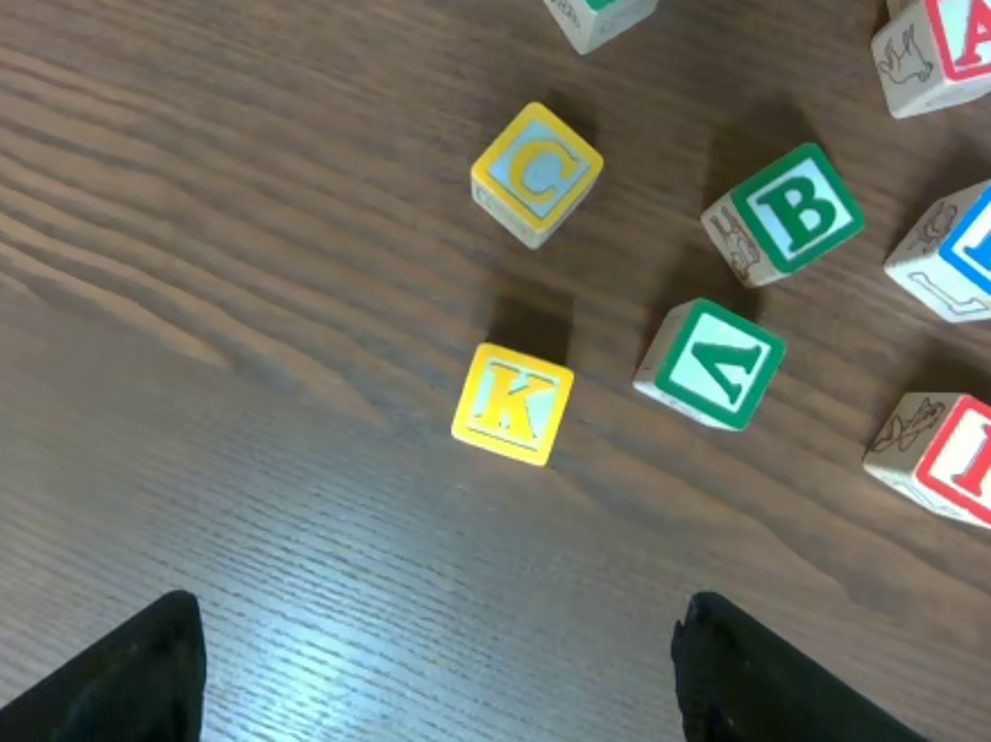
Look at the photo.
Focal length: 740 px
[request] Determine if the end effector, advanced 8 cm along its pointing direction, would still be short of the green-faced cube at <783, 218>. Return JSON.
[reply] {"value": true}
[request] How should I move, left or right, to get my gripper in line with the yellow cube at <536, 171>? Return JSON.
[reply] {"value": "right"}
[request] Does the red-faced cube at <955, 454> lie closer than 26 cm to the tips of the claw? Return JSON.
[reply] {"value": true}
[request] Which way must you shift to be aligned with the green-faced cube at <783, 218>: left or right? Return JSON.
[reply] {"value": "right"}
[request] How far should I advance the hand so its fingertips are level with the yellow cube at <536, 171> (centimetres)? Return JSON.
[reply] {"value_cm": 15.4}
